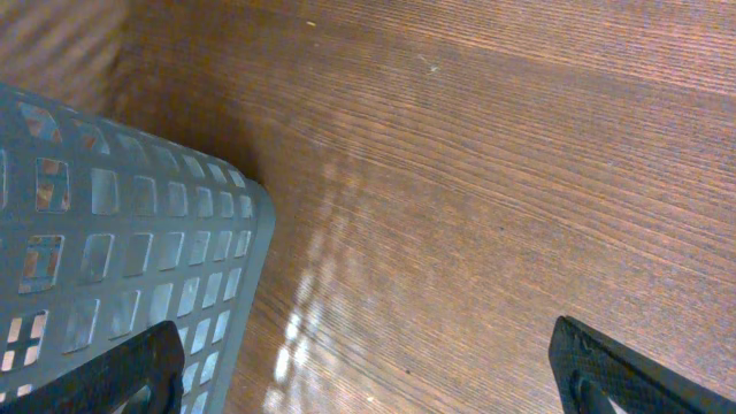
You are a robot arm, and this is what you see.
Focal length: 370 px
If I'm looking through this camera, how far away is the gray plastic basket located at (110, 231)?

Roughly 18.5 cm.

